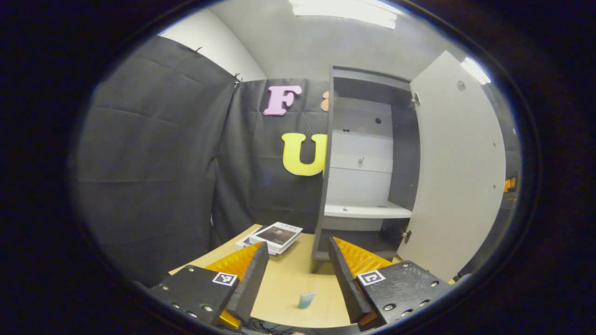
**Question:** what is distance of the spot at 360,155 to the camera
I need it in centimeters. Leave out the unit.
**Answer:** 67.4

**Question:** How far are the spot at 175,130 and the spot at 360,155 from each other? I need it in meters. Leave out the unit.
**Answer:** 1.034

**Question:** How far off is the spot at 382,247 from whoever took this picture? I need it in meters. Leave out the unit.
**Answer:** 0.459

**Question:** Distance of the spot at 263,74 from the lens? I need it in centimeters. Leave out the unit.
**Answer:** 195.7

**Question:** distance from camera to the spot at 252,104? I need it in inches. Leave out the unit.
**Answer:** 38.7

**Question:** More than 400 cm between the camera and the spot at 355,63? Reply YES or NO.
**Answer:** NO

